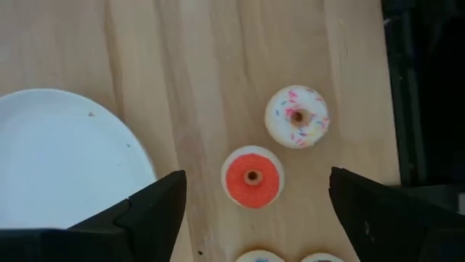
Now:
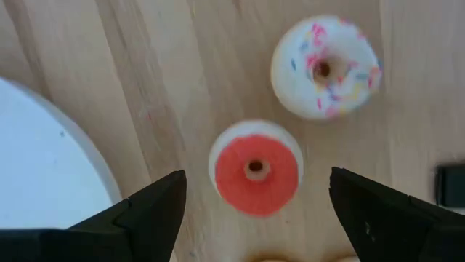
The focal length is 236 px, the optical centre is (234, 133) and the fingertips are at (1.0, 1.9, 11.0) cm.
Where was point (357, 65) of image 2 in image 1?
[316, 115]
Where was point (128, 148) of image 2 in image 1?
[169, 159]
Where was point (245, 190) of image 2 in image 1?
[245, 190]
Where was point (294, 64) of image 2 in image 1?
[278, 112]
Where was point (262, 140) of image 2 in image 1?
[257, 158]
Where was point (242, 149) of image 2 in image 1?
[244, 162]
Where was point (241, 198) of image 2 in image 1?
[241, 196]
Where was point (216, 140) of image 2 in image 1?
[228, 158]
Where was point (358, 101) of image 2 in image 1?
[316, 137]
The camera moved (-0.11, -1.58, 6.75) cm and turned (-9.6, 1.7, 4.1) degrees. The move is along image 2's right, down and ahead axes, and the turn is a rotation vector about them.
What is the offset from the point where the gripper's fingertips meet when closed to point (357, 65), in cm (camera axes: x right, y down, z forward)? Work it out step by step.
Same point in image 1: (316, 115)
Lens distortion: small
Corrected for the turn = (316, 115) rotated by (9.6, -1.7, -4.1) degrees = (308, 69)
Parallax in x = 308 - 357 = -49 px
Pixels from centre = 308 - 234 = 74 px
Depth = (focal length * move right - pixels from centre * move ahead) / parallax = (236 * (-0.11) - 74 * 6.75) / (-49) = (-25.96 - 499.5) / (-49) = -525.46 / (-49) = 10.7 cm
Right of the camera = (x - centre x) * depth / focal length = (357 - 234) * 10.7 / 236 = 5.6 cm
Down from the camera = (y - centre y) * depth / focal length = (65 - 133) * 10.7 / 236 = -3.1 cm
Offset = (right, down, depth) - fingertips = (5.6, -3.1, 10.7) - (1.0, 1.9, 11.0) = (4.6, -5.0, -0.3) cm
Between the fingers? no
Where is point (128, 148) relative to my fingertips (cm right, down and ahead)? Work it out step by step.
Same point in image 1: (169, 159)
Lens distortion: small
Corrected for the turn = (169, 159) rotated by (9.6, -1.7, -4.1) degrees = (162, 124)
Parallax in x = 162 - 128 = 34 px
Pixels from centre = 162 - 234 = -72 px
Depth = (focal length * move right - pixels from centre * move ahead) / parallax = (236 * (-0.11) - (-72) * 6.75) / 34 = (-25.96 - (-486)) / 34 = 460.04 / 34 = 13.5 cm
Right of the camera = (x - centre x) * depth / focal length = (128 - 234) * 13.5 / 236 = -6.1 cm
Down from the camera = (y - centre y) * depth / focal length = (148 - 133) * 13.5 / 236 = 0.9 cm
Offset = (right, down, depth) - fingertips = (-6.1, 0.9, 13.5) - (1.0, 1.9, 11.0) = (-7.1, -1.0, 2.5) cm
Between the fingers? no
